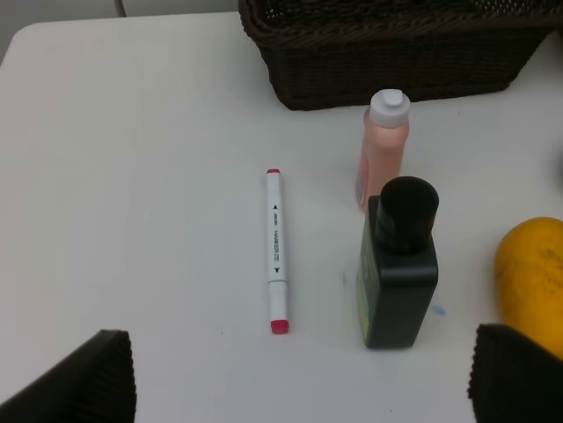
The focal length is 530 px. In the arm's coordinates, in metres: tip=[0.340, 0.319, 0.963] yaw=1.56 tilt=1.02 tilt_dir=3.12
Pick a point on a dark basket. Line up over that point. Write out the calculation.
Dark basket: pixel (387, 53)
Spot straight below the gripper: below the picture
Gap right in the picture ≈ 0.091 m
Gap up in the picture ≈ 0.339 m
Picture right, in the arm's axes = (cos(yaw), sin(yaw)) = (cos(1.56), sin(1.56)) = (0.011, 1.000)
Picture up, in the arm's axes = (-sin(yaw), cos(yaw)) = (-1.000, 0.011)
Move = gap right * picture right + gap up * picture up = 0.091 * (0.011, 1.000) + 0.339 * (-1.000, 0.011) = (-0.338, 0.095) m
Goal = tip + move = (0.340, 0.319) + (-0.338, 0.095) = (0.002, 0.414) m
Length of the move = sqrt((-0.338)^2 + 0.095^2) = 0.351 m
Lined up before moving (within 0.02 m)? 0.351 >= 0.02, so no
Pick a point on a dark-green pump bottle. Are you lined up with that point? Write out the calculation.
Dark-green pump bottle: pixel (399, 263)
Spot straight below the gripper: below the picture
Gap right in the picture ≈ 0.065 m
Gap up in the picture ≈ 0.104 m
Picture right, in the arm's axes = (cos(yaw), sin(yaw)) = (cos(1.56), sin(1.56)) = (0.011, 1.000)
Picture up, in the arm's axes = (-sin(yaw), cos(yaw)) = (-1.000, 0.011)
Move = gap right * picture right + gap up * picture up = 0.065 * (0.011, 1.000) + 0.104 * (-1.000, 0.011) = (-0.103, 0.066) m
Goal = tip + move = (0.340, 0.319) + (-0.103, 0.066) = (0.237, 0.385) m
Length of the move = sqrt((-0.103)^2 + 0.066^2) = 0.122 m
Lined up (within 0.02 m)? 0.122 >= 0.02, so no
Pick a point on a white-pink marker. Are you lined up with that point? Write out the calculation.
White-pink marker: pixel (276, 252)
Spot straight below the gripper: below the picture
Gap right in the picture ≈ -0.005 m
Gap up in the picture ≈ 0.169 m
Picture right, in the arm's axes = (cos(yaw), sin(yaw)) = (cos(1.56), sin(1.56)) = (0.011, 1.000)
Picture up, in the arm's axes = (-sin(yaw), cos(yaw)) = (-1.000, 0.011)
Move = gap right * picture right + gap up * picture up = -0.005 * (0.011, 1.000) + 0.169 * (-1.000, 0.011) = (-0.169, -0.003) m
Goal = tip + move = (0.340, 0.319) + (-0.169, -0.003) = (0.171, 0.316) m
Length of the move = sqrt((-0.169)^2 + (-0.003)^2) = 0.169 m
Lined up (within 0.02 m)? 0.169 >= 0.02, so no
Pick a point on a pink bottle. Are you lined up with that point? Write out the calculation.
Pink bottle: pixel (383, 149)
Spot straight below the gripper: below the picture
Gap right in the picture ≈ 0.074 m
Gap up in the picture ≈ 0.217 m
Picture right, in the arm's axes = (cos(yaw), sin(yaw)) = (cos(1.56), sin(1.56)) = (0.011, 1.000)
Picture up, in the arm's axes = (-sin(yaw), cos(yaw)) = (-1.000, 0.011)
Move = gap right * picture right + gap up * picture up = 0.074 * (0.011, 1.000) + 0.217 * (-1.000, 0.011) = (-0.216, 0.076) m
Goal = tip + move = (0.340, 0.319) + (-0.216, 0.076) = (0.124, 0.395) m
Length of the move = sqrt((-0.216)^2 + 0.076^2) = 0.229 m
Lined up (within 0.02 m)? 0.229 >= 0.02, so no
